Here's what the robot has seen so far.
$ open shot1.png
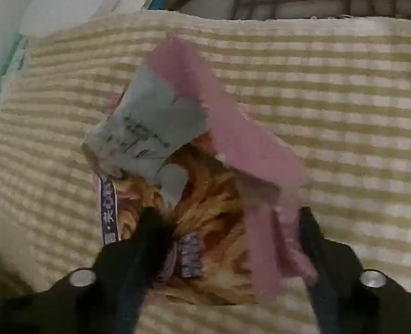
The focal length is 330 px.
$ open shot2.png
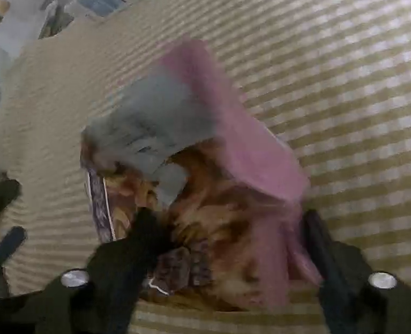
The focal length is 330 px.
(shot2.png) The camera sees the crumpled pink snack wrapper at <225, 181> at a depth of 10 cm.
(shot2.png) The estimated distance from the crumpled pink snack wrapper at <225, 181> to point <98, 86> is 25 cm.
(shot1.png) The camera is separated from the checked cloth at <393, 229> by 11 cm.
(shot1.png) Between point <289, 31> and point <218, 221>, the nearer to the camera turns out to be point <218, 221>.
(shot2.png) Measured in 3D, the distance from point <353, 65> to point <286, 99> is 4 cm.
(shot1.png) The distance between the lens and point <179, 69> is 9 cm.
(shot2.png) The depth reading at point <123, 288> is 8 cm.
